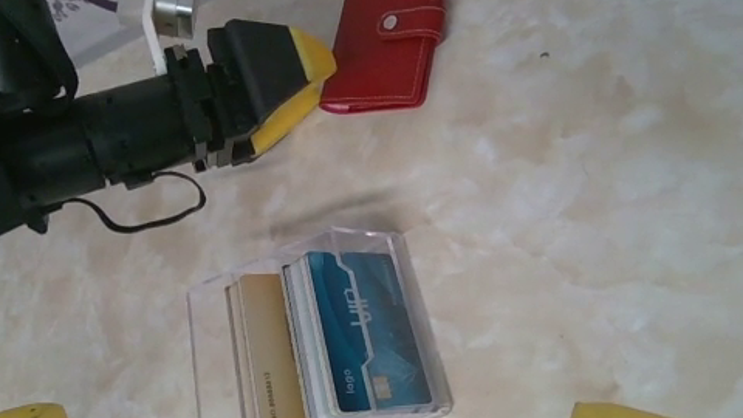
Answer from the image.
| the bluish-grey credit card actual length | 3 inches. |
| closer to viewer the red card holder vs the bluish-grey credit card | The bluish-grey credit card. |
